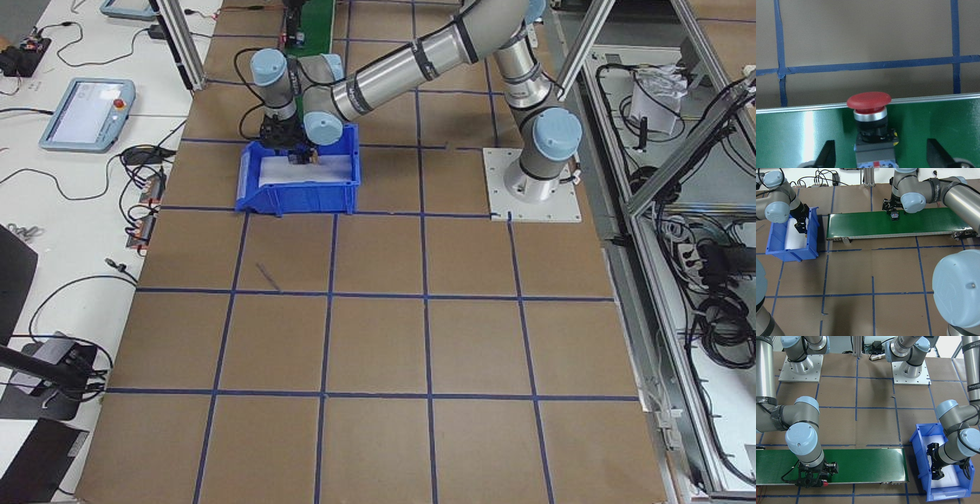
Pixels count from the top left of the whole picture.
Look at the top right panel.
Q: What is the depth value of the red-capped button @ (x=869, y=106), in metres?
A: around 0.143 m
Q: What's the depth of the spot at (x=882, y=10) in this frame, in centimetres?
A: around 22.9 cm
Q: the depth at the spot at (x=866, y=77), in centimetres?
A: around 23.5 cm
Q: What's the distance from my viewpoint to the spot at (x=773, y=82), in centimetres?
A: around 23.8 cm
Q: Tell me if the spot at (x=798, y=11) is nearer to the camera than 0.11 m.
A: no
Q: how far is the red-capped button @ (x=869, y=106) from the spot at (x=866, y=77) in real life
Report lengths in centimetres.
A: around 9.6 cm
